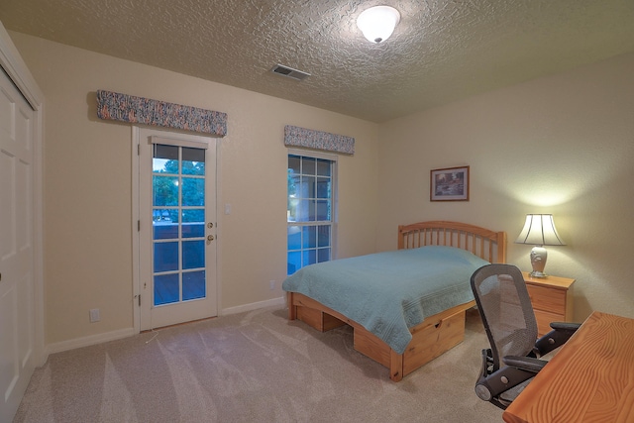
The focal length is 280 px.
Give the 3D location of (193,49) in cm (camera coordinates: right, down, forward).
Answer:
(-106, -140, 243)

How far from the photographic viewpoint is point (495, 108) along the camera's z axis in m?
3.25

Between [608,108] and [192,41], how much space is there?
3.67m

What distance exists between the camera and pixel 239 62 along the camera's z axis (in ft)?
8.76

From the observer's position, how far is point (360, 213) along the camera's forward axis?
14.5 ft

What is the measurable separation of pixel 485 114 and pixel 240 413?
12.4ft

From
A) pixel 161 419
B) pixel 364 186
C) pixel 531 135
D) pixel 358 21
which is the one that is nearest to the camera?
pixel 161 419

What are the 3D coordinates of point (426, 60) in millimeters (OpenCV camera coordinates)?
(1005, -1382, 2596)

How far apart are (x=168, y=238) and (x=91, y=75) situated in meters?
1.59

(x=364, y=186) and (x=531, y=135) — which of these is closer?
(x=531, y=135)

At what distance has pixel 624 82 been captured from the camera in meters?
2.45

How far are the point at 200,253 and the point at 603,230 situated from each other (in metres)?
3.91

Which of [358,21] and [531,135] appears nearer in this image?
[358,21]

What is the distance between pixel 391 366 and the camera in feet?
6.61

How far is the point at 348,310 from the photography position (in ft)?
7.49

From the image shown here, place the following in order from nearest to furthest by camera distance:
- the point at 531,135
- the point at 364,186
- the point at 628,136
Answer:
the point at 628,136
the point at 531,135
the point at 364,186

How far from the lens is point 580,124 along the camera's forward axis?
268cm

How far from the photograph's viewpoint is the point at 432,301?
2.21m

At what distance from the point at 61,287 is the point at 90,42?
2.07 meters

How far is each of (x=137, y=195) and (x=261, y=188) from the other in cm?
128

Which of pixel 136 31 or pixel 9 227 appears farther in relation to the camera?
pixel 136 31

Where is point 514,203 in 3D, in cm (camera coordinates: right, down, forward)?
(218, -9, 312)

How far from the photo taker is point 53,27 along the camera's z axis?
2146 millimetres
